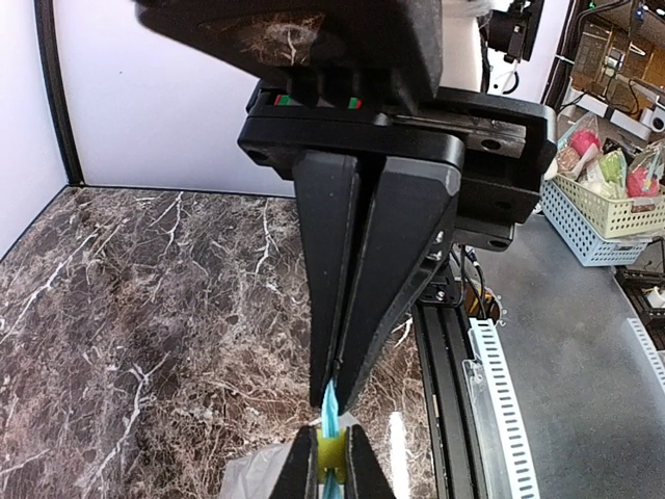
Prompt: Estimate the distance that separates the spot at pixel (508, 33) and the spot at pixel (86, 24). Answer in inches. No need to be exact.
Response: roughly 28 in

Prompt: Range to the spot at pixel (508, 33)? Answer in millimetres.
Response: About 321 mm.

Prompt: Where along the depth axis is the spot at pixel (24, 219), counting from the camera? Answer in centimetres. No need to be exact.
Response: 54 cm, roughly.

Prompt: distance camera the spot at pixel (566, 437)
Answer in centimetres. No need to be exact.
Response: Maybe 34 cm.

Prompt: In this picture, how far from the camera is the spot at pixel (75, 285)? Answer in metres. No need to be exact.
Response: Somewhere near 0.45 m.

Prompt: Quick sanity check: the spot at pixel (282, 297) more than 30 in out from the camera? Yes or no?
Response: no

